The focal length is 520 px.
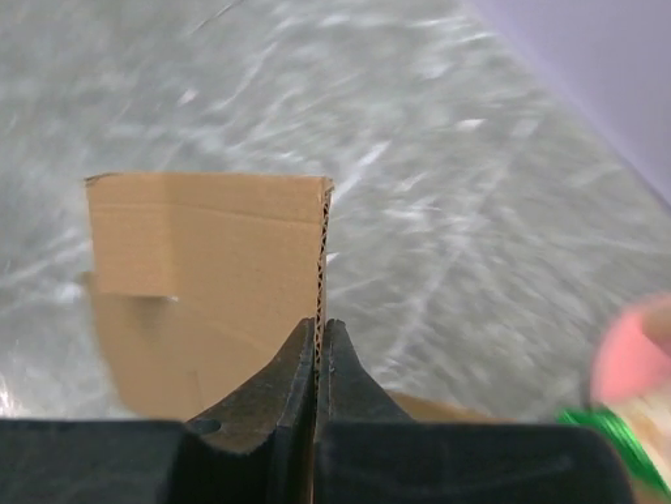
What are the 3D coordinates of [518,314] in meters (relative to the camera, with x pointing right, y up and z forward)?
(0.158, -0.053, 0.438)

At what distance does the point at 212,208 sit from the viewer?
0.193 metres

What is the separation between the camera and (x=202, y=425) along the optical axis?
0.073m

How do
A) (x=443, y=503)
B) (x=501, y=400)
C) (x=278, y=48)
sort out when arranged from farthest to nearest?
(x=278, y=48)
(x=501, y=400)
(x=443, y=503)

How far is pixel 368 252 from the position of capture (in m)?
0.426

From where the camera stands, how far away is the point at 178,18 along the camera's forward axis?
0.446 m

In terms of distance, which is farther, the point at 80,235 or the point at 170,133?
the point at 170,133

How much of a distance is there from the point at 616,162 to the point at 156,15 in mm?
446

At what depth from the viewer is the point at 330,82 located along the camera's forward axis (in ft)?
1.506

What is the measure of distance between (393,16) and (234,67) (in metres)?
0.162

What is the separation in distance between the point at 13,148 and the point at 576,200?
479 millimetres

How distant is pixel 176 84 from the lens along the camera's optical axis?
43.0cm

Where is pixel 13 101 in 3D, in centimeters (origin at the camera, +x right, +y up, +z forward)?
(-25.0, 11.7, 40.1)

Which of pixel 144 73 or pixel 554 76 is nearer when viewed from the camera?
pixel 144 73

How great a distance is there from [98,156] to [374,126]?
228mm

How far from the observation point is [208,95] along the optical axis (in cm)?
43.3

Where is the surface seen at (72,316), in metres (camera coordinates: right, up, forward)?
(-0.190, -0.047, 0.369)

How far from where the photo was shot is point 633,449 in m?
0.350

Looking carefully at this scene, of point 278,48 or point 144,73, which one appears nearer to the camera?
point 144,73

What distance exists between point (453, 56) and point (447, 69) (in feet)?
0.055

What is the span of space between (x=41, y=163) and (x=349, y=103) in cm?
25.3

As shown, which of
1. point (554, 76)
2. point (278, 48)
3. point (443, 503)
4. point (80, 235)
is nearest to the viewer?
point (443, 503)

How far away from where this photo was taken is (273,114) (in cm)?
44.0
